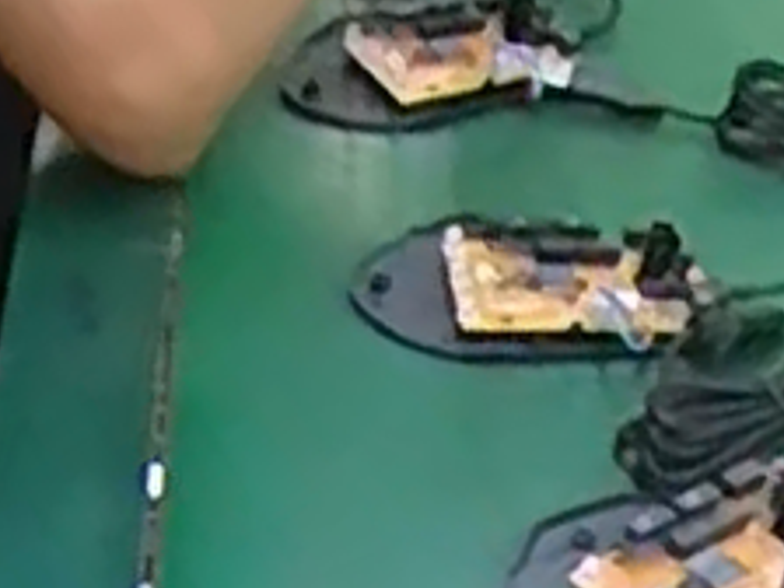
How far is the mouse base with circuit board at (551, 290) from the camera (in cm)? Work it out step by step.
Endpoints: (351, 283), (709, 294)
True size ≈ 10.9 cm
Size in pixels = √((709 - 351)² + (294 - 283)²) = 358 px
Focal length ≈ 1970 px
Distance from the camera = focal length × true size / size in pixels = 1970 × 10.9 / 358 = 60.0 cm
